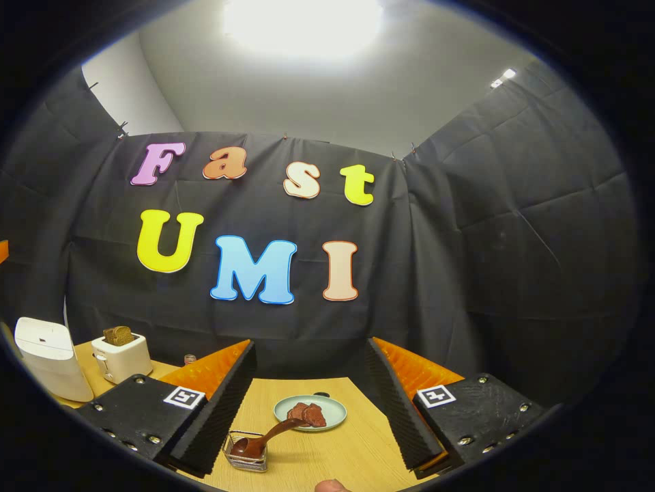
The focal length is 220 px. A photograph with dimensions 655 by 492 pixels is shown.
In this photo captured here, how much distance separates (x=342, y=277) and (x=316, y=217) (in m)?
0.344

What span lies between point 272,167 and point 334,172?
346mm

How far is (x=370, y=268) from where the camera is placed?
1.032 meters

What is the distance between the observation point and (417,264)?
892 millimetres

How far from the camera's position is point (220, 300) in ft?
2.712

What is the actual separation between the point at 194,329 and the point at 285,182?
913mm

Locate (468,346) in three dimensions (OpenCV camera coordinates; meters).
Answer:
(0.529, 0.410, 0.605)

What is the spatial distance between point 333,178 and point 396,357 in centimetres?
116.0

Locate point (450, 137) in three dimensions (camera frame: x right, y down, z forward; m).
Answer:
(0.602, -0.591, 0.809)

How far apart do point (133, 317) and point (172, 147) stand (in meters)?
1.074

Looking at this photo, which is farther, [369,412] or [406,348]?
[406,348]

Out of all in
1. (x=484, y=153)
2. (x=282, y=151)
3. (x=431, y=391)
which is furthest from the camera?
(x=282, y=151)

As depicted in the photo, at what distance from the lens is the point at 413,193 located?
1.122m

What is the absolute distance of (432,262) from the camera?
2.806ft

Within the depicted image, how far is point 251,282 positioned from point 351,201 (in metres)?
0.676

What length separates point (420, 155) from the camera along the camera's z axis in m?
1.072

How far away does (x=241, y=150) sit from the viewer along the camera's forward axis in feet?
3.421

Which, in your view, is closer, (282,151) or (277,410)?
(277,410)

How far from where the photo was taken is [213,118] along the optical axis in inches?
86.07

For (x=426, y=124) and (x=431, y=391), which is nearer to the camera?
(x=431, y=391)

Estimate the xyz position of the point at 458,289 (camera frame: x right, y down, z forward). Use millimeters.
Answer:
(516, 188, 738)

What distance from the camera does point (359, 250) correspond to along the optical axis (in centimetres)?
105.4

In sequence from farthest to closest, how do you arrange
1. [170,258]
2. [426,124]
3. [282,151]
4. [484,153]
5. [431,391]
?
1. [426,124]
2. [282,151]
3. [170,258]
4. [484,153]
5. [431,391]
